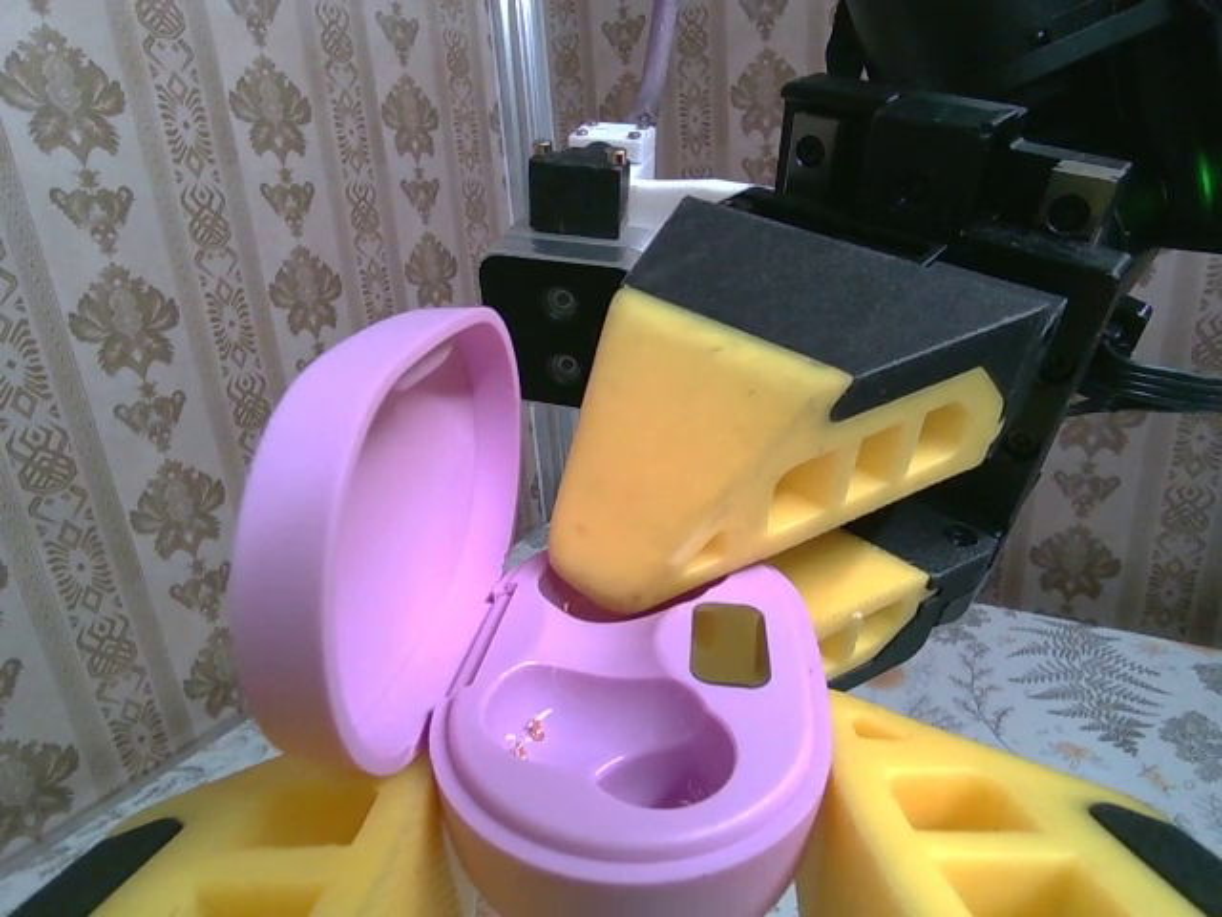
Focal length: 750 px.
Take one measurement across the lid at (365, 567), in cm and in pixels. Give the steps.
Physical span ~ 4.2 cm
Edges: (320, 761), (425, 311)
Span in the image = sqrt((425 - 320)**2 + (761 - 311)**2) = 462 px
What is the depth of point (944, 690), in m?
0.527
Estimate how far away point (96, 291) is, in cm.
47.1
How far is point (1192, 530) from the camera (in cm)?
58.7
